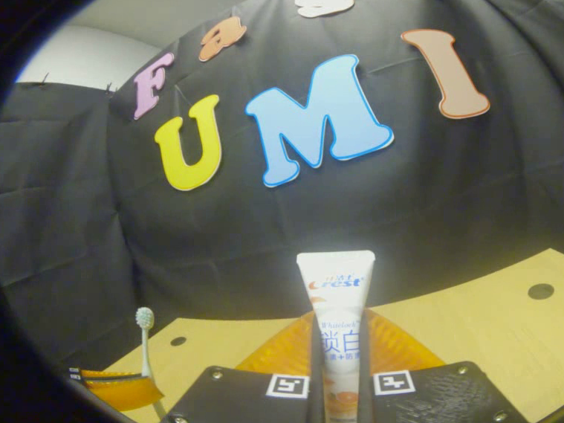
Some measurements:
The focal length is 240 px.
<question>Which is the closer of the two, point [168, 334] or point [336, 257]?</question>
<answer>point [336, 257]</answer>
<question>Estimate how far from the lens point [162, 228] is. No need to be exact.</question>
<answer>approximately 31 inches</answer>
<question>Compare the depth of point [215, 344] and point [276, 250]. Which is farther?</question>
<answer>point [276, 250]</answer>
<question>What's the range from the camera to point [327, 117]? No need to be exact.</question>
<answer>approximately 21 inches</answer>
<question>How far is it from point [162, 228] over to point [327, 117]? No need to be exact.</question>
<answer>approximately 27 inches</answer>
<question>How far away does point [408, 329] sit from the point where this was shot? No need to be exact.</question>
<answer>approximately 13 inches</answer>
